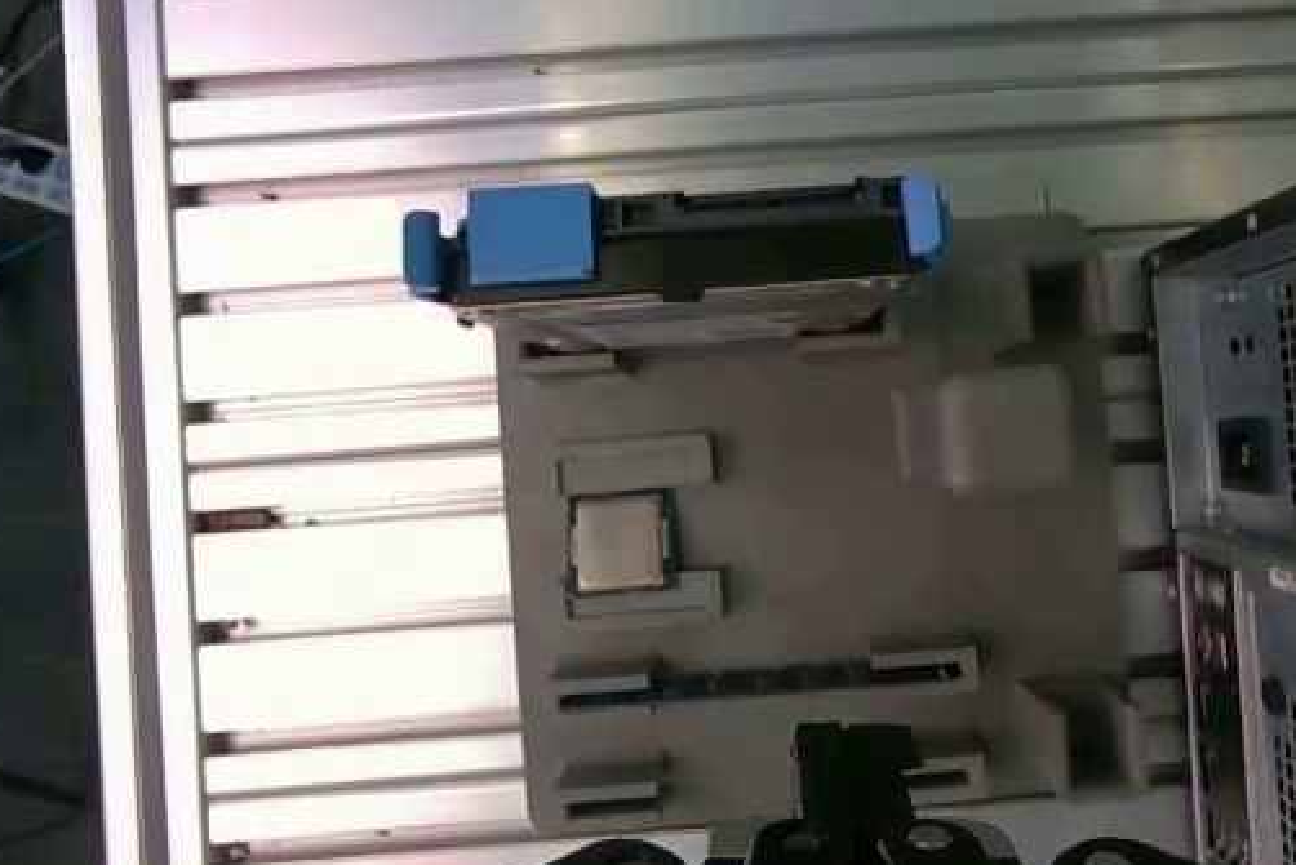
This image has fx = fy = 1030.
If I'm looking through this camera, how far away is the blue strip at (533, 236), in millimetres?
about 216 millimetres

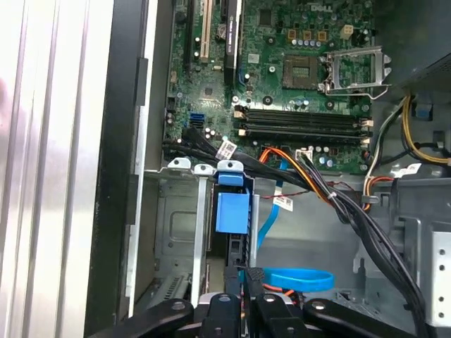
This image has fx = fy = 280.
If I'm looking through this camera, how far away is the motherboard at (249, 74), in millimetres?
about 336 millimetres

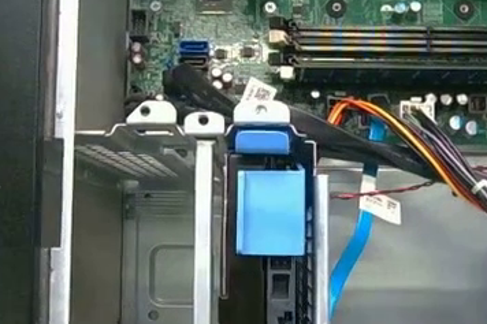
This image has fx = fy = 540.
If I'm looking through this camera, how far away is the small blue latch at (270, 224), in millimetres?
about 167 millimetres

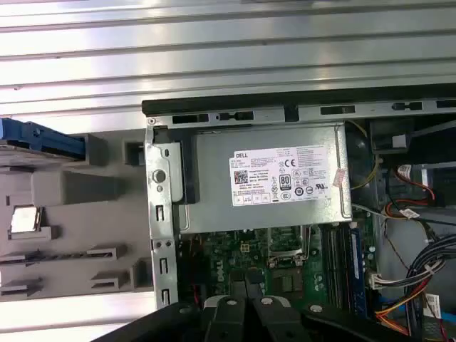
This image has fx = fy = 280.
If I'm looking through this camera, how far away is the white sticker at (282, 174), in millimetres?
about 221 millimetres

